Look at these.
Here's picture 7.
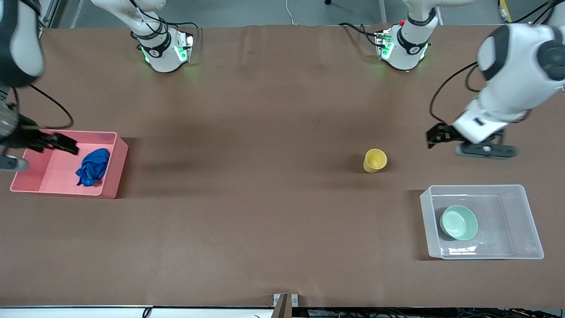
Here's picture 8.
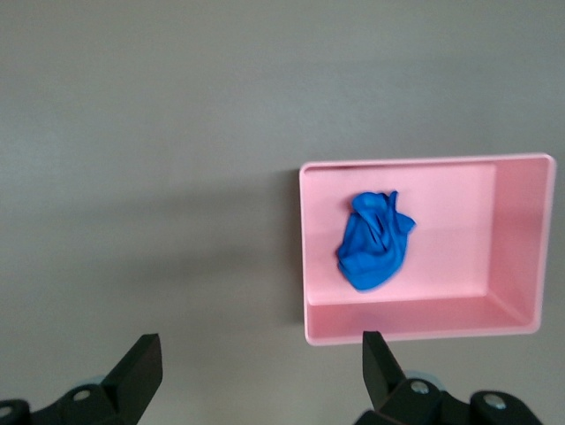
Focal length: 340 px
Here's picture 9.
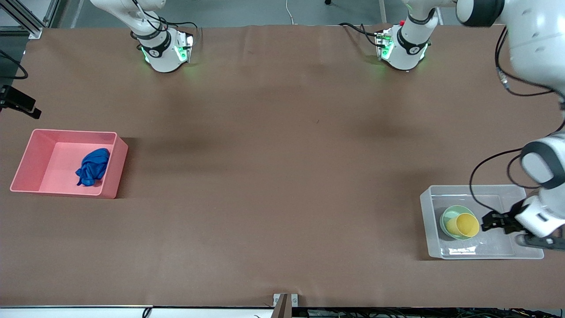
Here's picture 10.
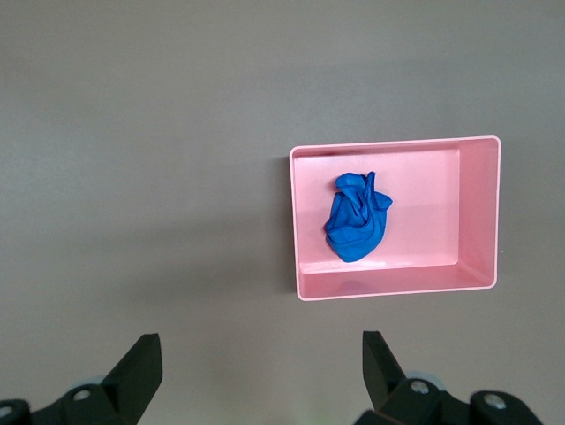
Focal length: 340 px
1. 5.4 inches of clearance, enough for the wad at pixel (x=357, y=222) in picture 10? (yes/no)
yes
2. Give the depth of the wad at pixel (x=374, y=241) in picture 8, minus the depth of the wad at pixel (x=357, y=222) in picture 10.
-3.5 inches
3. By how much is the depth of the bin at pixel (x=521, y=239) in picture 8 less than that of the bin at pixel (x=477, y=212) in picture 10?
3.8 inches
